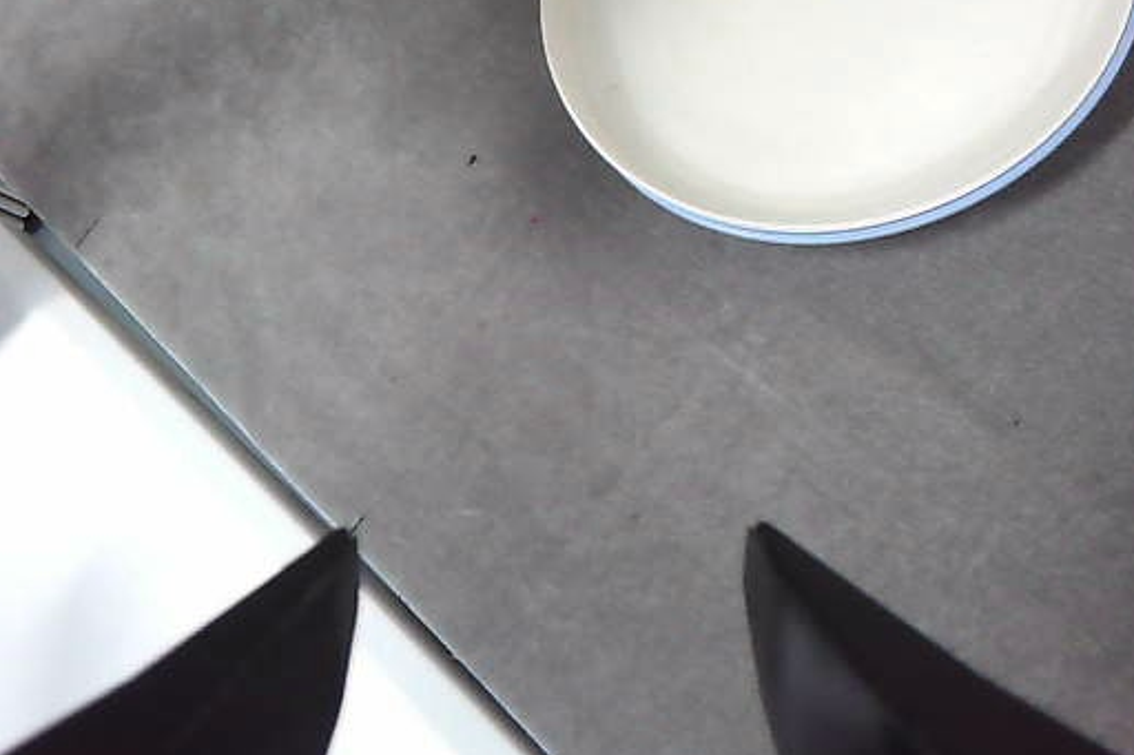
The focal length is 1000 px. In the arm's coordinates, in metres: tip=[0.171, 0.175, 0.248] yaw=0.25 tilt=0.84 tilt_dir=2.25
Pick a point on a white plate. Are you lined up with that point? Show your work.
White plate: at (851, 3)
Spot straight below the gripper: (842, 656)
Error right in the picture: about 0.027 m
Error up in the picture: about 0.227 m
Picture right, in the arm's axes = (cos(yaw), sin(yaw)) = (cos(0.25), sin(0.25)) = (0.969, 0.247)
Picture up, in the arm's axes = (-sin(yaw), cos(yaw)) = (-0.247, 0.969)
Move = error right * picture right + error up * picture up = 0.027 * (0.969, 0.247) + 0.227 * (-0.247, 0.969) = (-0.030, 0.227) m
New position = tip + move = (0.171, 0.175) + (-0.030, 0.227) = (0.141, 0.402) m
Distance to move = sqrt((-0.030)^2 + 0.227^2) = 0.229 m
Lined up (within 0.02 m)? 0.229 >= 0.02, so no
